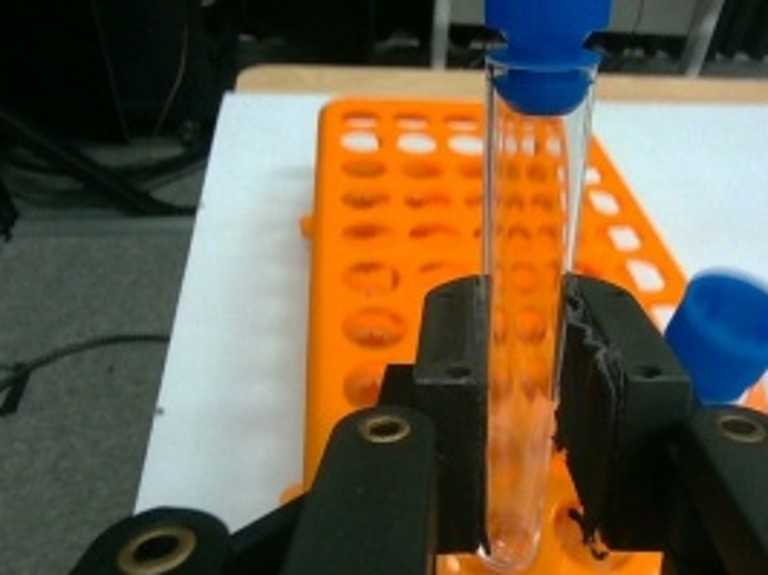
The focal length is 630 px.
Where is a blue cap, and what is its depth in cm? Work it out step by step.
Pixel: (731, 330)
Edge pixels: (684, 292), (764, 372)
Size in the image = √((764 - 684)² + (372 - 292)²) = 113 px
Physical size ≈ 1.6 cm
Depth = focal length × physical size / size in the image = 630 × 1.6 / 113 = 8.9 cm
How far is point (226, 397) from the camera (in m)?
0.22
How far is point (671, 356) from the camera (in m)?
0.08
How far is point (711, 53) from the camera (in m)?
2.30
